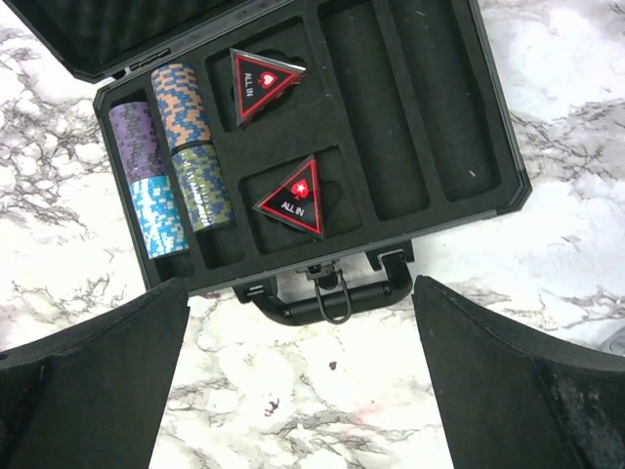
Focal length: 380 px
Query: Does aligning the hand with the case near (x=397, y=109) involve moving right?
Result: yes
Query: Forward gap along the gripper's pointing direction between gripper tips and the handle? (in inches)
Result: Approximately 3.5 inches.
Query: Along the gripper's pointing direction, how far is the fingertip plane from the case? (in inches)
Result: 7.5 inches.
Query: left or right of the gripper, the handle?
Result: Right.
